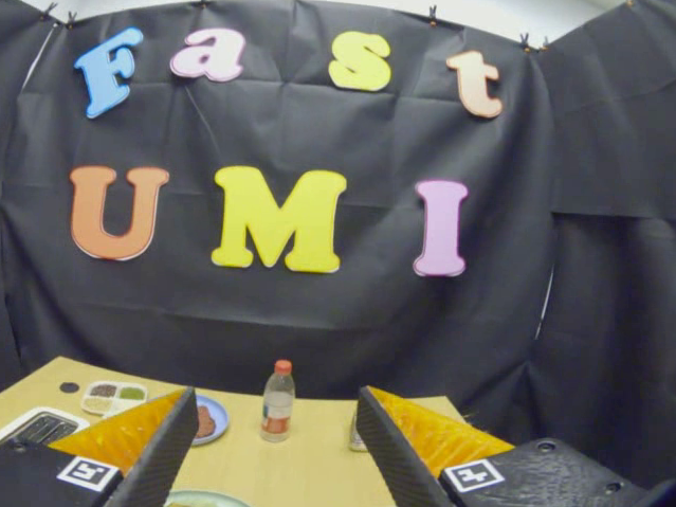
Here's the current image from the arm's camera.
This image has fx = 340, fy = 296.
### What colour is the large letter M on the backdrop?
Yellow

### Camera distance of the red cap at (284, 367) in millimetres?
600

### In this photo, does the wooden table at (296, 482) lie less than 200 mm from the point the shot was taken from? Answer yes or no.
no

### Which is the more faraway one, the compartment dish at (112, 397) or the spot at (39, 430)?
compartment dish

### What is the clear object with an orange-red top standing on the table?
It is a plastic bottle.

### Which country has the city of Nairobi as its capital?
Nairobi is the capital of Kenya.

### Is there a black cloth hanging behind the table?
Yes, a black cloth hangs behind the table.

